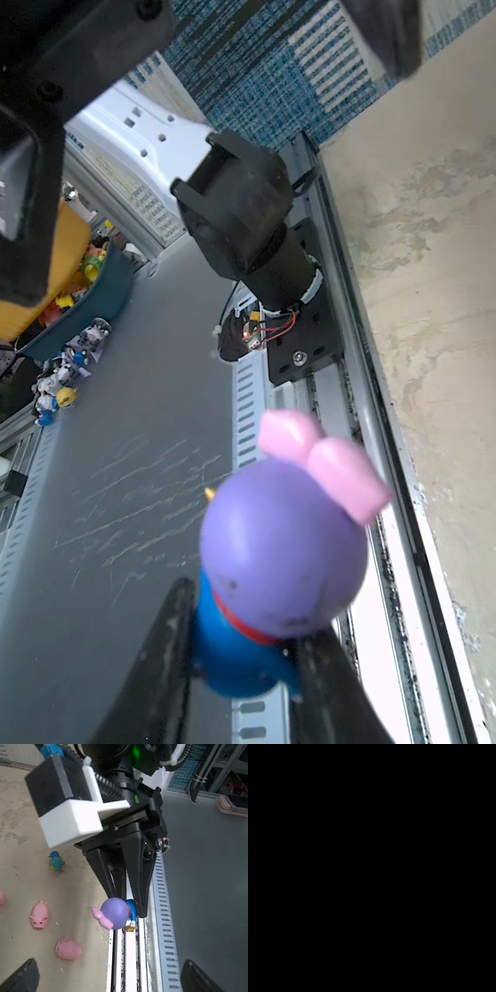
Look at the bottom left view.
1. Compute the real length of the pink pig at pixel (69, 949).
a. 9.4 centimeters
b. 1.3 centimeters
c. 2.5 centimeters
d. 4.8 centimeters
d
